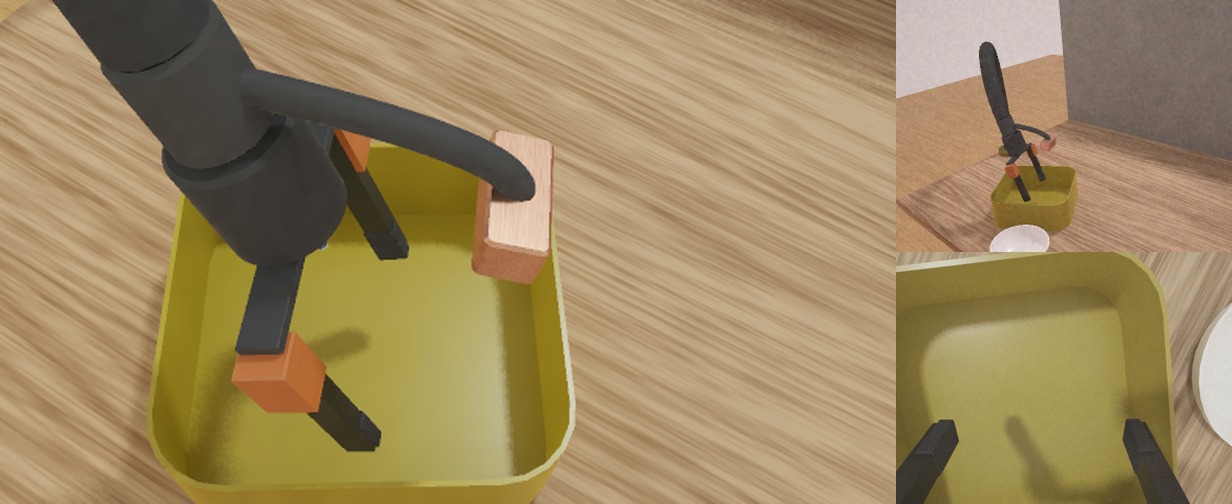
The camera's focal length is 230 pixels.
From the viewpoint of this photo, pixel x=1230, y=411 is 0.225 m away.
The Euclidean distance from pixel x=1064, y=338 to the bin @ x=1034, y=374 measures 0.043 m.
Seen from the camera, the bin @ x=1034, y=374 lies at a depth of 0.214 m.
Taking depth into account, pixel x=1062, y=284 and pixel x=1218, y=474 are 0.253 m apart.
